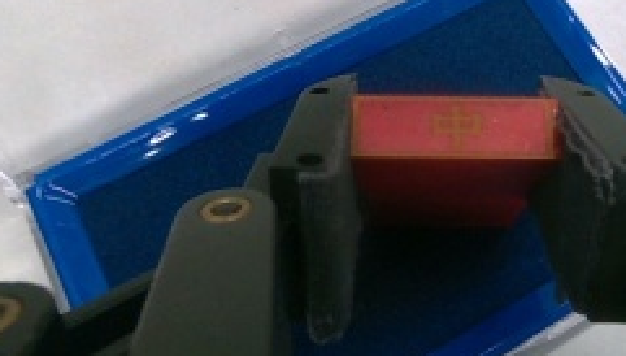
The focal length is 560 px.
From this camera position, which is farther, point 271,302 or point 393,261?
point 393,261

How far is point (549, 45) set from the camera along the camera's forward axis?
129mm

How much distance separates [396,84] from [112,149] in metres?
0.065

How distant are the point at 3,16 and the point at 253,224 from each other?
5.06 inches

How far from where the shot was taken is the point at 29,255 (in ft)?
0.476

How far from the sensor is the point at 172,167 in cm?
13.2

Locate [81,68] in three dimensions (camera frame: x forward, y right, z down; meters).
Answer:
(0.160, -0.060, -0.029)

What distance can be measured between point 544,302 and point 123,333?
3.13 inches

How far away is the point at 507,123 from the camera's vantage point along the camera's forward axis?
0.093 m

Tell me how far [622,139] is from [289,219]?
52mm

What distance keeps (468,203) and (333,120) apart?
3.6 cm

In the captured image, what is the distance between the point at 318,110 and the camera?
0.318 feet

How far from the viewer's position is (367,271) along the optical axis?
4.67 inches

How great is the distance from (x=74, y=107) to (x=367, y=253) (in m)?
0.088

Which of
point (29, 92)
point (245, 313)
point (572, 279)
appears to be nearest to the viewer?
point (245, 313)

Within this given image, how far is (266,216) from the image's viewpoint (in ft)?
0.253

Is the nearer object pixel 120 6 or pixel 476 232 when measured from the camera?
pixel 476 232

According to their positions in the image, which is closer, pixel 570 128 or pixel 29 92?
pixel 570 128

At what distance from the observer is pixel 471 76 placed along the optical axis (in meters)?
0.130

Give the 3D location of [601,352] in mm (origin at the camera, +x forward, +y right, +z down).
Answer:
(120, 66, 40)

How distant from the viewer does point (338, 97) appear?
0.100 meters

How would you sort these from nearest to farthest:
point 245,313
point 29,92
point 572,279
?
1. point 245,313
2. point 572,279
3. point 29,92

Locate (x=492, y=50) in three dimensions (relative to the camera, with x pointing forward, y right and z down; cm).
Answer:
(13.1, 4.3, -3.1)
